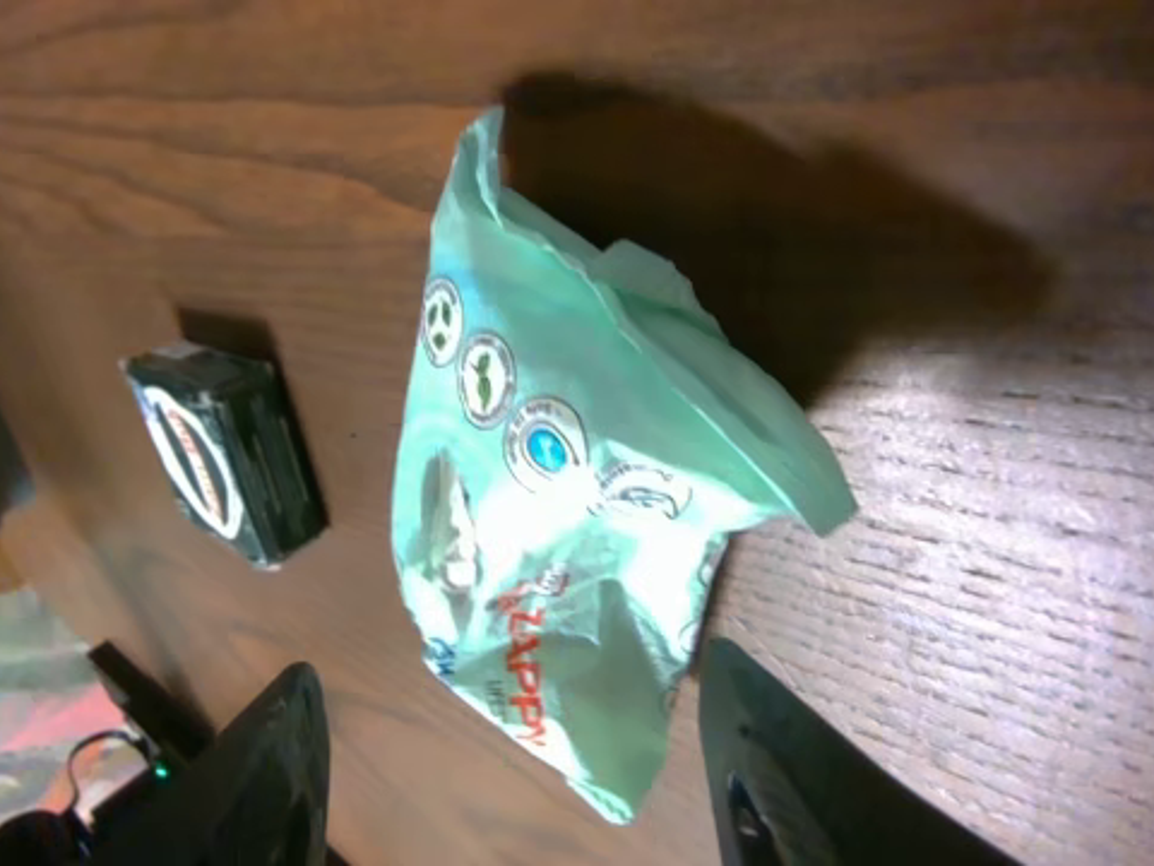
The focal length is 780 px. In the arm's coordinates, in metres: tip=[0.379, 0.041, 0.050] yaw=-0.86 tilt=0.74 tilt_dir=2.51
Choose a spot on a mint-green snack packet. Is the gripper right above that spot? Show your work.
Mint-green snack packet: pixel (607, 443)
Spot straight below the gripper: (658, 558)
Gap right in the image ≈ -0.005 m
Gap up in the image ≈ 0.023 m
Image right, in the arm's axes = (cos(yaw), sin(yaw)) = (cos(-0.86), sin(-0.86)) = (0.652, -0.758)
Image up, in the arm's axes = (-sin(yaw), cos(yaw)) = (0.758, 0.652)
Move = gap right × image right + gap up × image up = -0.005 × (0.652, -0.758) + 0.023 × (0.758, 0.652) = (0.014, 0.019) m
New position = tip + move = (0.379, 0.041) + (0.014, 0.019) = (0.393, 0.060) m
Distance to move = √(0.014² + 0.019²) = 0.024 m
Lined up (within 0.02 m)? 0.024 ≥ 0.02, so no
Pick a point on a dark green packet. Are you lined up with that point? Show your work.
Dark green packet: pixel (212, 398)
Spot straight below the gripper: (658, 558)
Gap right in the image ≈ -0.147 m
Gap up in the image ≈ -0.034 m (measured in the arm's xy plane; from this camera angle, the point appears above the landing spot)
Image right, in the arm's axes = (cos(yaw), sin(yaw)) = (cos(-0.86), sin(-0.86)) = (0.652, -0.758)
Image up, in the arm's axes = (-sin(yaw), cos(yaw)) = (0.758, 0.652)
Move = gap right × image right + gap up × image up = -0.147 × (0.652, -0.758) + (-0.034) × (0.758, 0.652) = (-0.122, 0.089) m
New position = tip + move = (0.379, 0.041) + (-0.122, 0.089) = (0.257, 0.130) m
Distance to move = √((-0.122)² + 0.089²) = 0.151 m
Lined up (within 0.02 m)? 0.151 ≥ 0.02, so no
